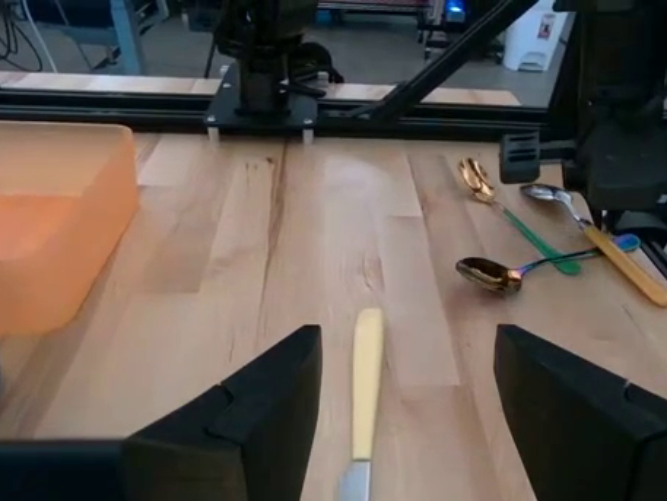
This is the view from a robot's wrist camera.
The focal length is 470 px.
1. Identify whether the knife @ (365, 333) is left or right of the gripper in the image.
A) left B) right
A)
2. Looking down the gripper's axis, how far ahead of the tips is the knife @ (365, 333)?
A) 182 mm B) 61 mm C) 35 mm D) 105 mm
A)
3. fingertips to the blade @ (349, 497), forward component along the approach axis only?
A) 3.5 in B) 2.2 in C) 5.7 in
A)
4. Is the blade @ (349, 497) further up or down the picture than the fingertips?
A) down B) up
A)
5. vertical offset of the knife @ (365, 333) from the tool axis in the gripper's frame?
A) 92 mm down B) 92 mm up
A)
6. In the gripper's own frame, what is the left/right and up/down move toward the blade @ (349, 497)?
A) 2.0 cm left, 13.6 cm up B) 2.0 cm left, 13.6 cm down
B)
